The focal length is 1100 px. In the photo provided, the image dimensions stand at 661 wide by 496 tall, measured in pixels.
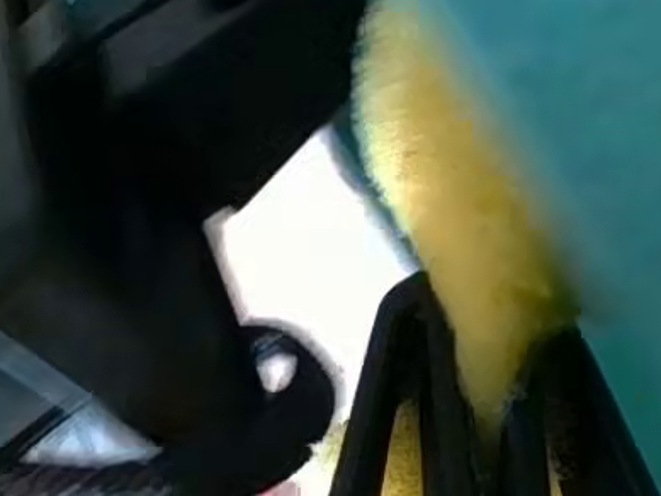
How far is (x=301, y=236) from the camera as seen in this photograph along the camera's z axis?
0.441m

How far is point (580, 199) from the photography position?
0.333 ft

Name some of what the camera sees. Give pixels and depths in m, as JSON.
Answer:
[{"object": "yellow sponge", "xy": [451, 182], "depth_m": 0.103}]

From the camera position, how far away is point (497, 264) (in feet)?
0.338

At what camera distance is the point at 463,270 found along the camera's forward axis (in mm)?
104

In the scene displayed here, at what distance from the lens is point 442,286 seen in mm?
105

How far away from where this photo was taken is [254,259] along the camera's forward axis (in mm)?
468
